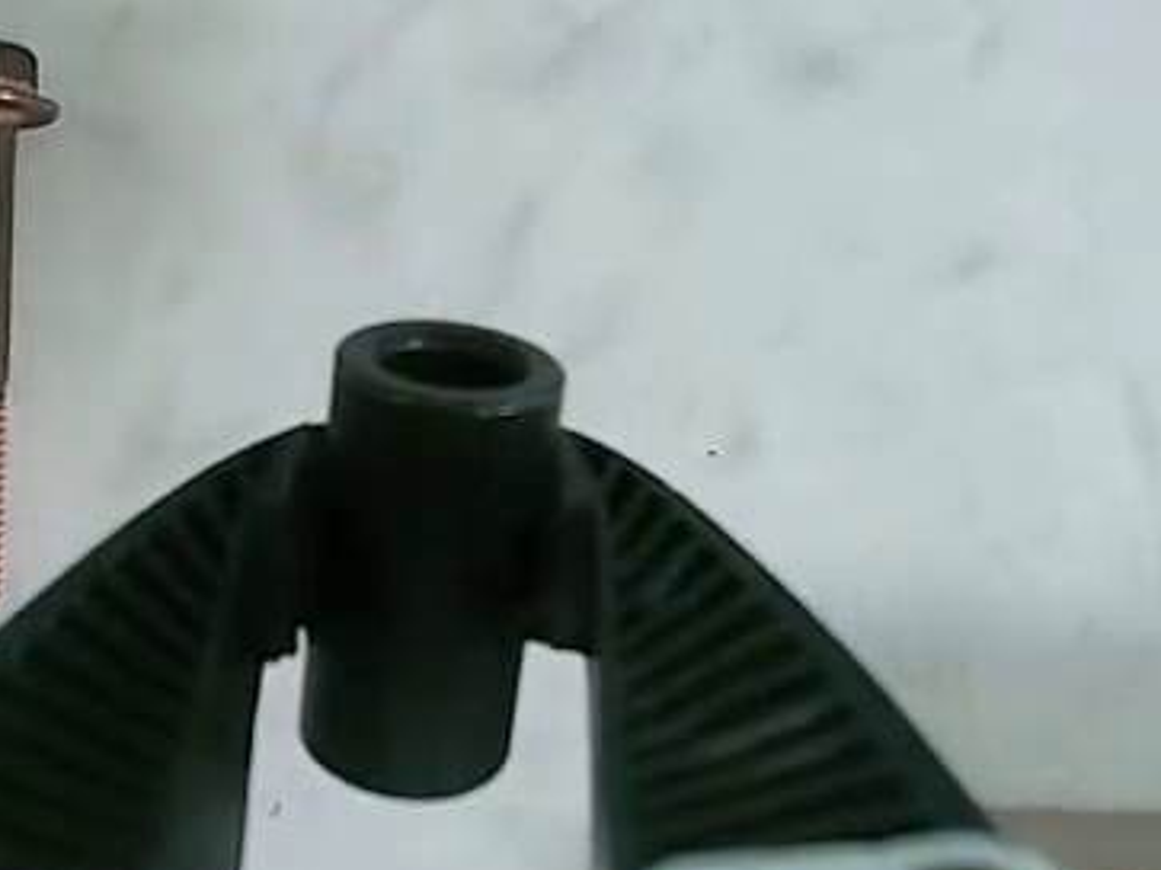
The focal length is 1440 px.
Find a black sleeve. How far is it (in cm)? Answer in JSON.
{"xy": [439, 414], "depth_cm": 11.8}
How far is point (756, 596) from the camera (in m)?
0.108
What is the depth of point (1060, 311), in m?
0.255
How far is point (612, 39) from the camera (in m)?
0.239
